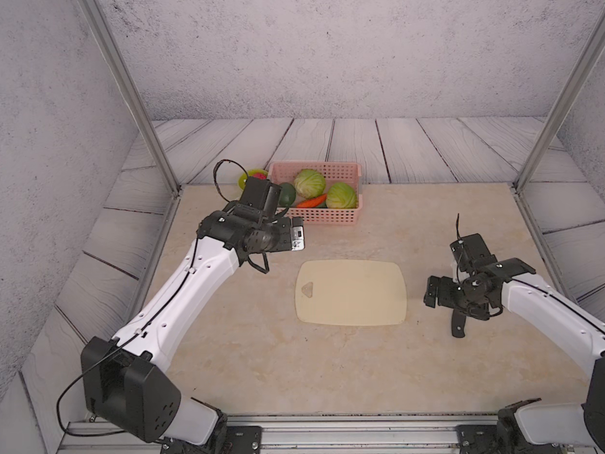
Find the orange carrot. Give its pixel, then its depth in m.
(313, 202), 1.153 m
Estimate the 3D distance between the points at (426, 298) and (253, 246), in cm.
43.0
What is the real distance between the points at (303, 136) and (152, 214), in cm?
52.6
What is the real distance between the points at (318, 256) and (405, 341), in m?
0.329
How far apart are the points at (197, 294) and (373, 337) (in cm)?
54.7
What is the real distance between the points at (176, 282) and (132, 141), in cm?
71.5
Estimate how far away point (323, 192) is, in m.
1.186
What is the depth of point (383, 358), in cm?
86.7
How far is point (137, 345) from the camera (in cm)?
42.8
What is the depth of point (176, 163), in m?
1.200
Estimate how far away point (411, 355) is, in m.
0.872
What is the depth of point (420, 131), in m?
1.112
